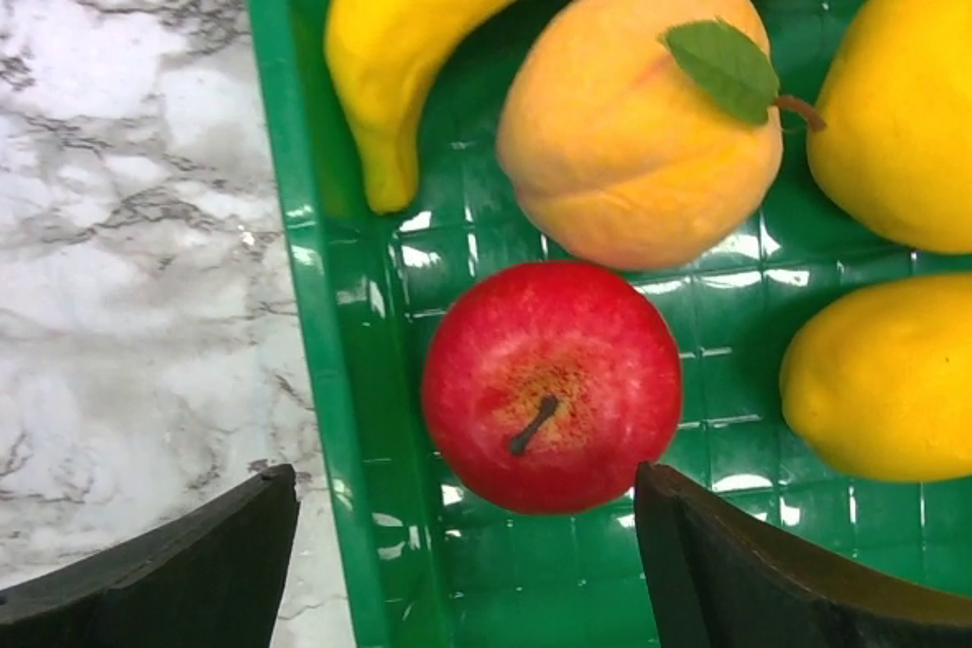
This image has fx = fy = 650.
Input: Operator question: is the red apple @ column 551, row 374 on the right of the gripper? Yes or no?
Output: yes
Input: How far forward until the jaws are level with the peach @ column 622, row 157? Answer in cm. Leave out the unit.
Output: 6.5
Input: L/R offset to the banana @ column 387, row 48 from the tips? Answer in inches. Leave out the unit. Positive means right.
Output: -0.9
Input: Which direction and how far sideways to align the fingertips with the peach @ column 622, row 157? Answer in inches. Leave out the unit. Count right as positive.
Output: +1.5
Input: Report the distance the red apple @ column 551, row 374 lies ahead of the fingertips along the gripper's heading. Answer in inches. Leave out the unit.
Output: 1.2
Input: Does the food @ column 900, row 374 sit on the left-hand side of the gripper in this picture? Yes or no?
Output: no
